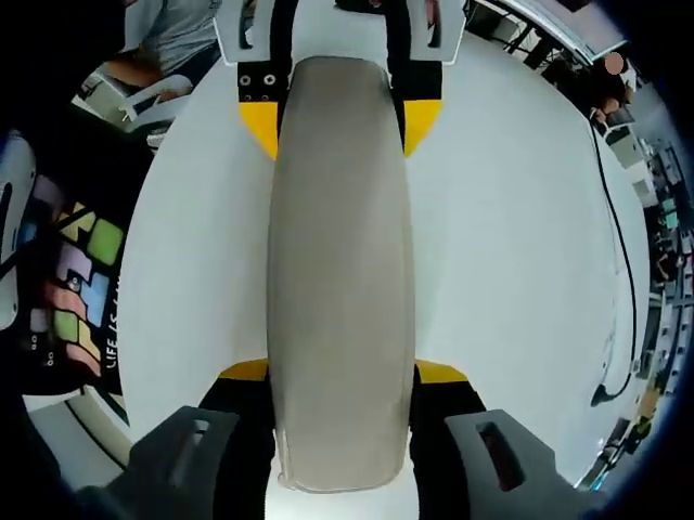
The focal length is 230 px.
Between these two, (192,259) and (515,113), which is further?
(515,113)

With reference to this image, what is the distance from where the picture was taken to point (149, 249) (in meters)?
0.12

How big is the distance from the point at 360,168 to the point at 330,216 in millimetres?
23

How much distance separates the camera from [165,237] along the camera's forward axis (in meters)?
0.12

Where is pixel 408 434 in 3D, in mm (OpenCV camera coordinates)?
(27, 74, 72)

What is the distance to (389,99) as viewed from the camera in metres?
0.09

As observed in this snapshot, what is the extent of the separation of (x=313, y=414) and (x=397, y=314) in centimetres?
4.8

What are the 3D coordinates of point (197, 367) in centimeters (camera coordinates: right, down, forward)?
(-9.7, 7.2, 11.6)

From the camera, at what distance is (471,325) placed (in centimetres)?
12.8

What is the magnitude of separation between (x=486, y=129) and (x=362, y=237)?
0.17 meters

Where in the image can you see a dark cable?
(630, 272)

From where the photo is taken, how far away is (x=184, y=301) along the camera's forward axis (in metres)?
0.12

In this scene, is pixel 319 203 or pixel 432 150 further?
pixel 432 150

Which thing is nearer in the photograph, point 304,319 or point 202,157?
point 304,319

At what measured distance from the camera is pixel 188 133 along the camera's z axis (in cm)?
13.6

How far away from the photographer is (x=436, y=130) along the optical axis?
0.14 meters

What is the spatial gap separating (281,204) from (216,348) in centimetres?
10.3

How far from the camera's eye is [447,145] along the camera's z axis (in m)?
0.14
